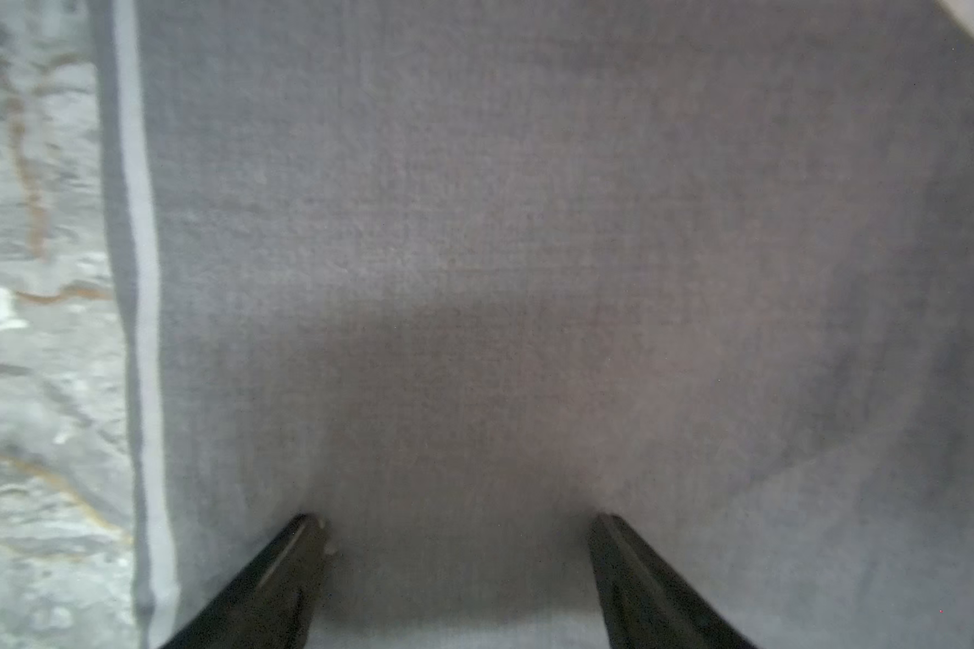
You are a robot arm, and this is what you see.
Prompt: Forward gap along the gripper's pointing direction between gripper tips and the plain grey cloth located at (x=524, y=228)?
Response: 3 centimeters

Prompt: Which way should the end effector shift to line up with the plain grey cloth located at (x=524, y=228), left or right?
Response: Right

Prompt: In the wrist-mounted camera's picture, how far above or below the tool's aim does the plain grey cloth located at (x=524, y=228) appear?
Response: 7 centimeters up

